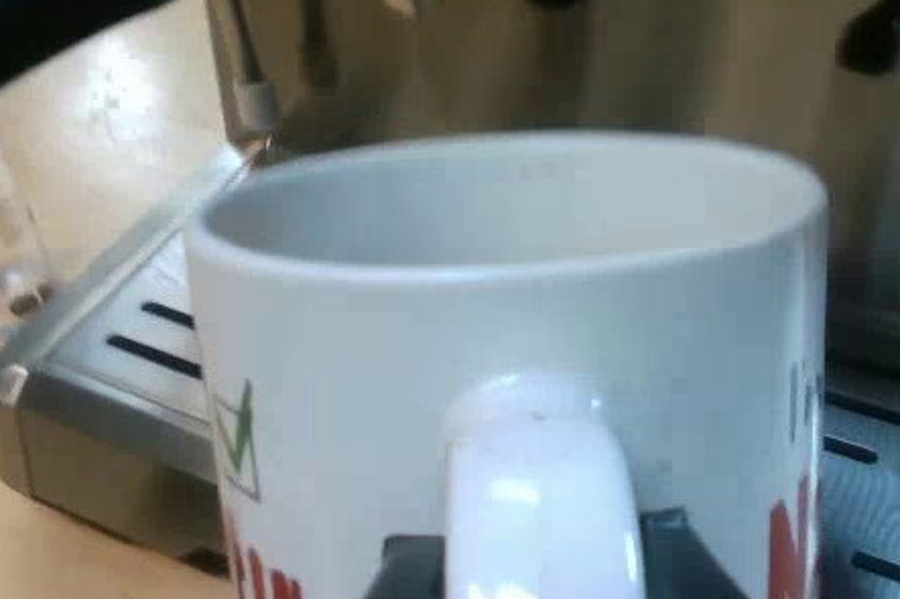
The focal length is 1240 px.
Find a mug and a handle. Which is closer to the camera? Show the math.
Mug: at (403, 301), depth ≈ 12.6 cm
Handle: at (543, 537), depth ≈ 9.9 cm
Depths: 9.9 < 12.6
Closer: handle
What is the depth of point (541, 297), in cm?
12.8
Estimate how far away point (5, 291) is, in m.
0.45
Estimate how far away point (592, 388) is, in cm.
13.2
